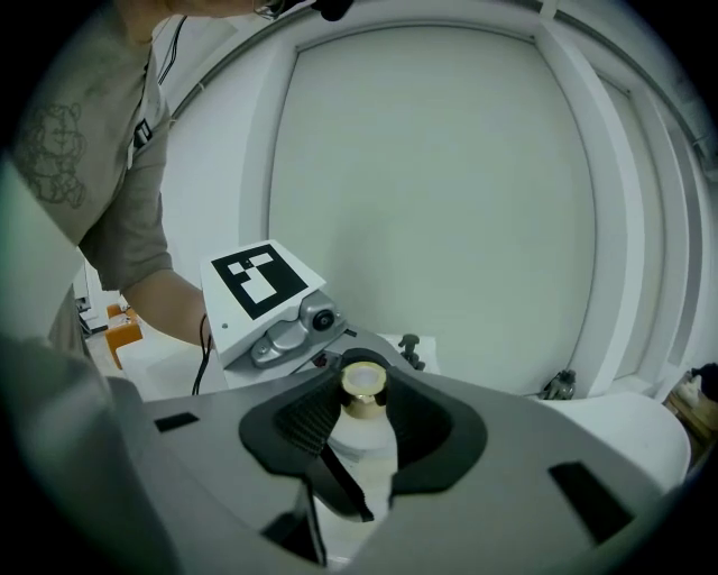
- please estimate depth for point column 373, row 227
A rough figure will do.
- I'd say 0.61 m.
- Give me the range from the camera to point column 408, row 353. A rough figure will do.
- Roughly 0.35 m from the viewpoint.
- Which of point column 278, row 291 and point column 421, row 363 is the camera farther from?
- Point column 421, row 363 is more distant.
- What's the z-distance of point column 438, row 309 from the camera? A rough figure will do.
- About 0.61 m from the camera.
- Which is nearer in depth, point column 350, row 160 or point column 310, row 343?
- It's point column 310, row 343.
